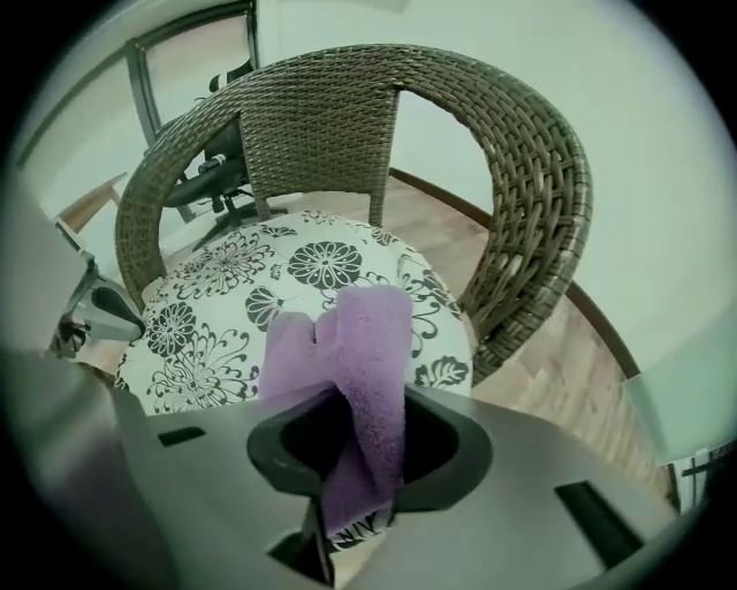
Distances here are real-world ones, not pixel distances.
The Euclidean distance from the spot at pixel column 424, row 361 to the spot at pixel column 319, row 144 measures 333mm.
Looking through the camera, the spot at pixel column 424, row 361 is about 103mm away.
The z-distance from the camera to the spot at pixel column 392, row 206 is 1197mm.
In the comparison between the spot at pixel column 405, row 416 and the spot at pixel column 454, row 327, the closer to the camera is the spot at pixel column 405, row 416.
Comparing how far the spot at pixel column 468, row 184 and the spot at pixel column 375, row 236 are from the camera, the nearer is the spot at pixel column 375, row 236.
The vector from the spot at pixel column 468, row 184 to the spot at pixel column 375, row 236 has a length of 1244mm.
The camera depth at the spot at pixel column 319, row 144 is 226mm.
